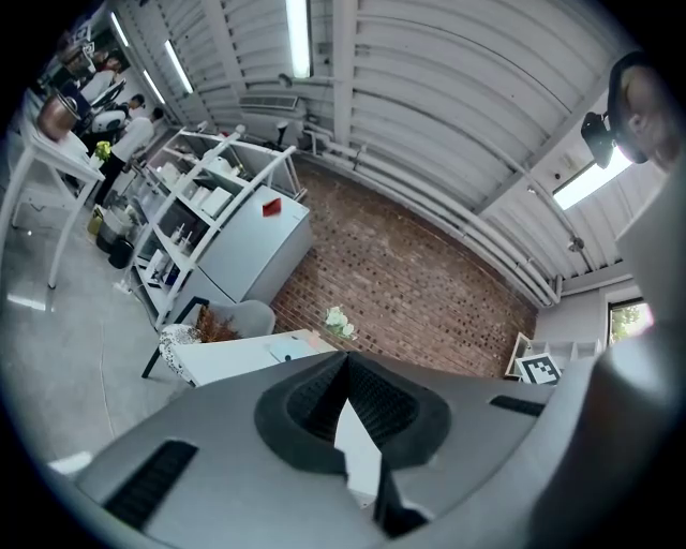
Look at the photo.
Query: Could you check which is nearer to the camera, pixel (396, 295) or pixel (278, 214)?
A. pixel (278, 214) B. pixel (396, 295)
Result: A
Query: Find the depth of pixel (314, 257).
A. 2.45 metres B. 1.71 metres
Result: B
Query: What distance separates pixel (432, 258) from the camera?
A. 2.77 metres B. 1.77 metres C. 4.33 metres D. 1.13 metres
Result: B
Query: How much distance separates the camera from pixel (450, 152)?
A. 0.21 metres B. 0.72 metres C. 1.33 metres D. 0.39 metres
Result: C
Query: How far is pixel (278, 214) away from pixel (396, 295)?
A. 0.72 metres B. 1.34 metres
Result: B
